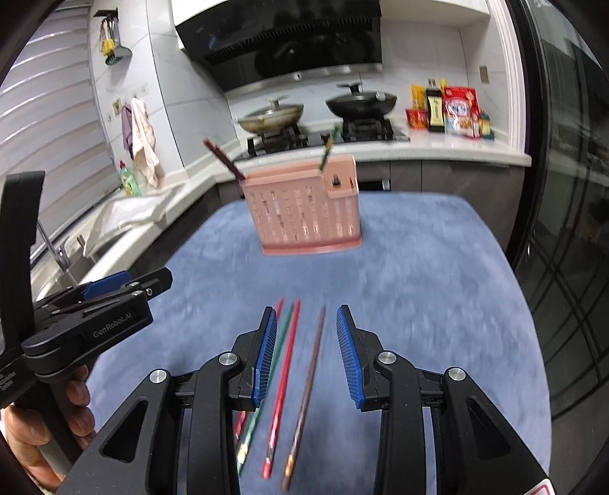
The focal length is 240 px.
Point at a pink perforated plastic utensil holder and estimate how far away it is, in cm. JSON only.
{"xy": [305, 208], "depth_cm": 36.8}
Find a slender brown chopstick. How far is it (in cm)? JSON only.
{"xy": [309, 384], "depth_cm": 23.3}
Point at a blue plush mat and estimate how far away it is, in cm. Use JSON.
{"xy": [438, 267], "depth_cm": 33.2}
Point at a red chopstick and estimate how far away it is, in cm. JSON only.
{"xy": [284, 381], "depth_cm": 23.8}
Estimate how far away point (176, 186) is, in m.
0.810
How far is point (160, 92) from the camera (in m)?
0.651
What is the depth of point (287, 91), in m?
1.101
